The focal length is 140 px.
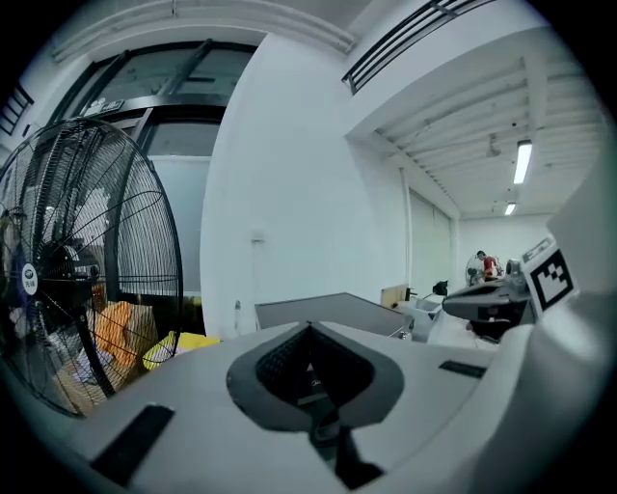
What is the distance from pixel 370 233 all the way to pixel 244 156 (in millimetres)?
1327

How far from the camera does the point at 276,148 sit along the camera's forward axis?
992 millimetres

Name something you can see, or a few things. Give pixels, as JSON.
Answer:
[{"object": "big floor fan", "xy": [87, 260]}]

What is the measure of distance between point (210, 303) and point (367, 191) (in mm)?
1706

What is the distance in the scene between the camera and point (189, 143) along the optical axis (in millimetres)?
1026

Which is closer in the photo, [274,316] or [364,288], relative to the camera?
[274,316]

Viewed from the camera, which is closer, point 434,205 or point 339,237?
point 339,237

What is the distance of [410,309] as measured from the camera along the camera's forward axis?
1.377m

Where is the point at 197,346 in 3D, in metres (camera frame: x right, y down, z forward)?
(-0.637, 0.568, 0.640)

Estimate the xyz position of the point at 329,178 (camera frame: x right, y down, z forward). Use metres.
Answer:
(0.206, -0.629, 1.199)

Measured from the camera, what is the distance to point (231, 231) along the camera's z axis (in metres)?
0.879

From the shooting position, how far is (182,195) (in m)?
0.984

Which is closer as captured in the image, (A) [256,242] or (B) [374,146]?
(A) [256,242]

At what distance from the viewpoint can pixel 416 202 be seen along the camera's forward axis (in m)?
2.223

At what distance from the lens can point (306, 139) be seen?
110.0 cm

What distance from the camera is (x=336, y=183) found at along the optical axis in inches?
48.63

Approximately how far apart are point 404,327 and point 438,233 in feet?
11.898

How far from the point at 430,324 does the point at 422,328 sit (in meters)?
0.109
